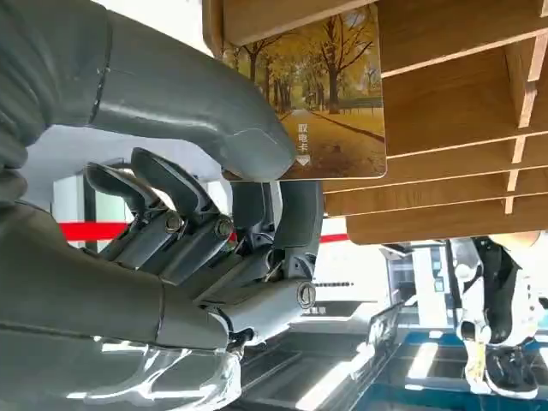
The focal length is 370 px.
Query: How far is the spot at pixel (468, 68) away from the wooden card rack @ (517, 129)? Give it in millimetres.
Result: 38 mm
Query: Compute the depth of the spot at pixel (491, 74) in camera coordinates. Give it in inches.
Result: 6.5 in
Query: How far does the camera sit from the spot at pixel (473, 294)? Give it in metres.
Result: 1.682 m
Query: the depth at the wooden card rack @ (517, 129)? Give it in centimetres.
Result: 15.4 cm
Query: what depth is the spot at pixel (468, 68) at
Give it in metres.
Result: 0.171 m
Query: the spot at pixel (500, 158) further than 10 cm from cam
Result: Yes
